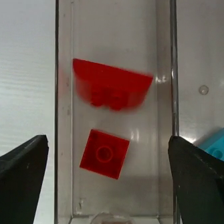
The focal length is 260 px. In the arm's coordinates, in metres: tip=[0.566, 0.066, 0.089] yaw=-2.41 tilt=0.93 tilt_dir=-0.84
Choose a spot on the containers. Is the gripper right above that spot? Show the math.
Containers: at (172, 45)
Where the gripper would land: (107, 136)
Offset right in the image ≈ 0.051 m
Offset up in the image ≈ 0.071 m
Image right, in the arm's axes = (cos(yaw), sin(yaw)) = (cos(-2.41), sin(-2.41)) = (-0.744, -0.668)
Image up, in the arm's axes = (-sin(yaw), cos(yaw)) = (0.668, -0.744)
Move = offset right × image right + offset up × image up = 0.051 × (-0.744, -0.668) + 0.071 × (0.668, -0.744) = (0.009, -0.087) m
Goal = tip + move = (0.566, 0.066) + (0.009, -0.087) = (0.575, -0.021) m
Distance to move = √(0.009² + (-0.087)²) = 0.087 m
Lined up (within 0.02 m)? 0.087 ≥ 0.02, so no
